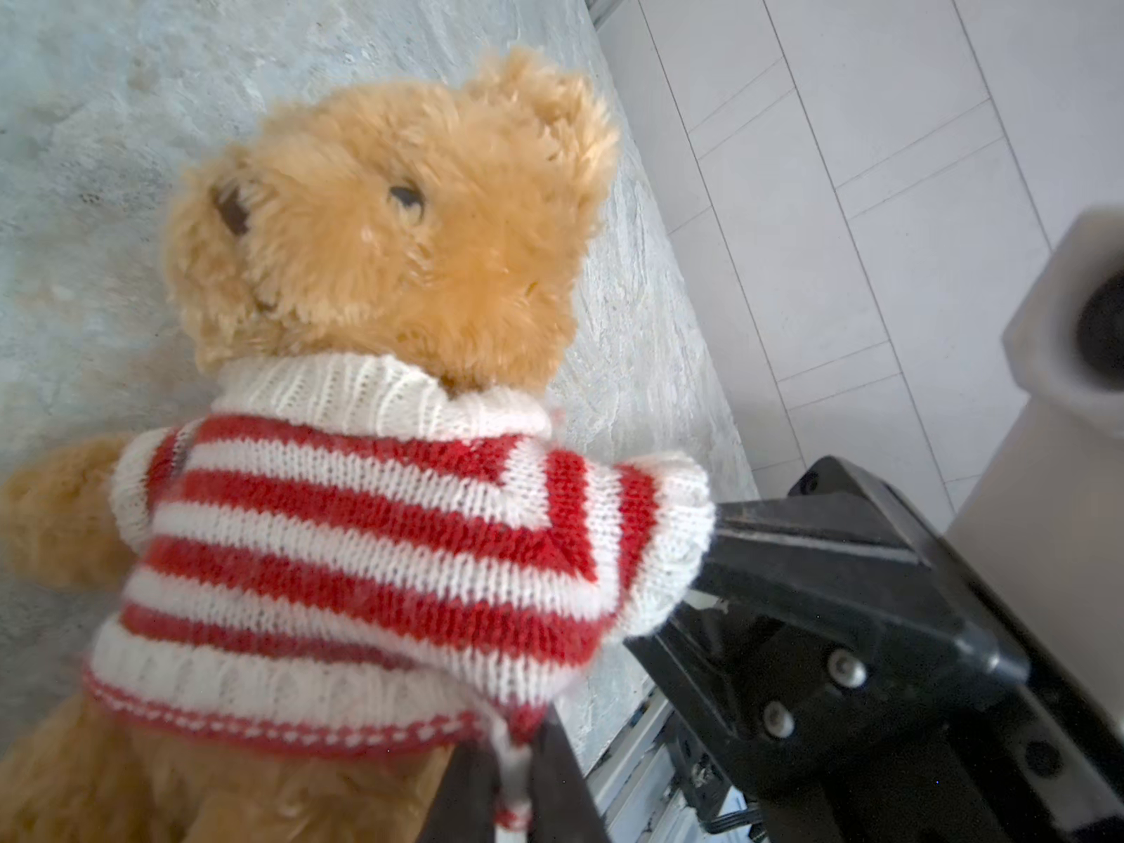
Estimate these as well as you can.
The teddy bear at (375, 566) and the ribbed white collar at (338, 393) sit about 0.03 m from each other.
The maximum extent of the ribbed white collar is roughly 0.07 m.
Of the sleeve at (150, 461) and the ribbed white collar, the more distant from the viewpoint is the sleeve.
The distance from the camera to the teddy bear is 0.08 m.
